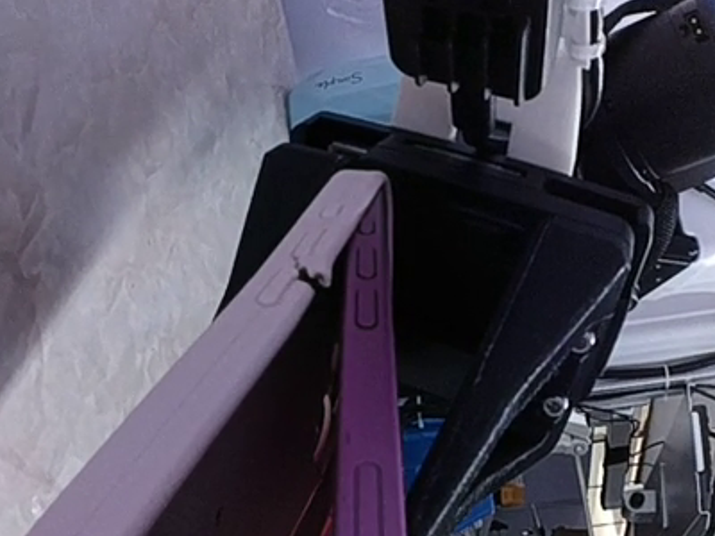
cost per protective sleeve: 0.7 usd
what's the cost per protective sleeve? it's 0.7 usd per sleeve.
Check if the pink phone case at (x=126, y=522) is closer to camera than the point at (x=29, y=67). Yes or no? Yes.
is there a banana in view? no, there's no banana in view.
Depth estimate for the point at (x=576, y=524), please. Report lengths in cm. 356.7 centimeters.
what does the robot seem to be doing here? handling a phone case-like item
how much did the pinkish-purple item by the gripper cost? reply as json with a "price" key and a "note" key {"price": null, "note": "can't tell the price from a photo"}
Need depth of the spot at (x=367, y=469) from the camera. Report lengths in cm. 6.8 centimeters.
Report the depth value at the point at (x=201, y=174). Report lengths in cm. 29.8 centimeters.
